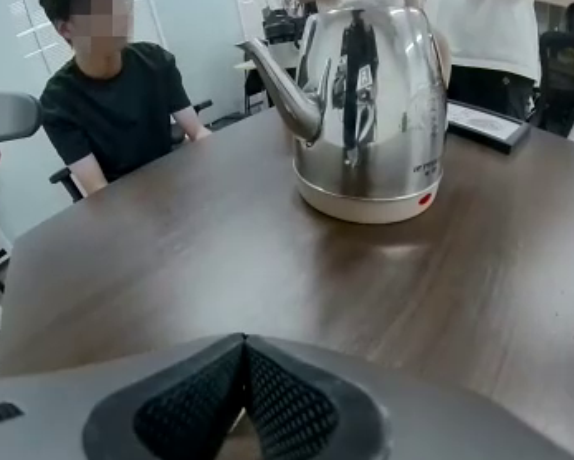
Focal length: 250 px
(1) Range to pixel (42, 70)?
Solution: The camera is 1220mm from pixel (42, 70).
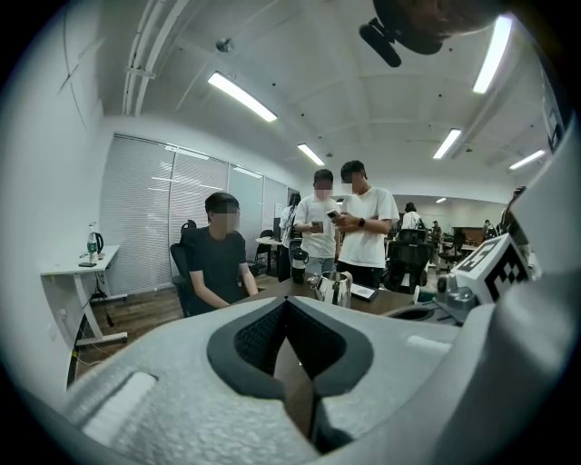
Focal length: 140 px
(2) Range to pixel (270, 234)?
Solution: The camera is 3437mm from pixel (270, 234).
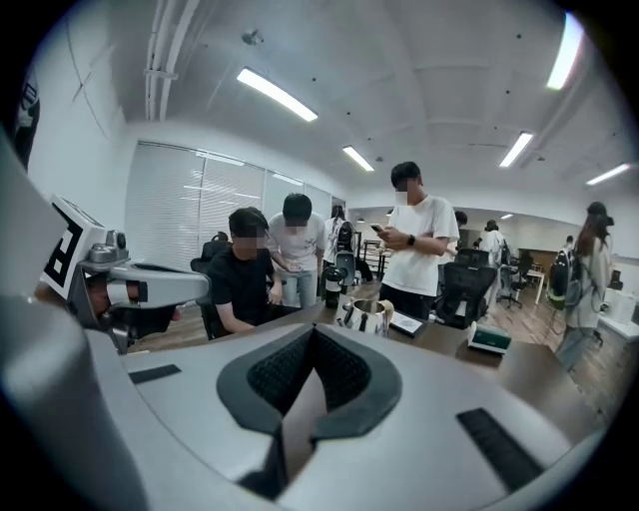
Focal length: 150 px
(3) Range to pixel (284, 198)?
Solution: The camera is 3123mm from pixel (284, 198).
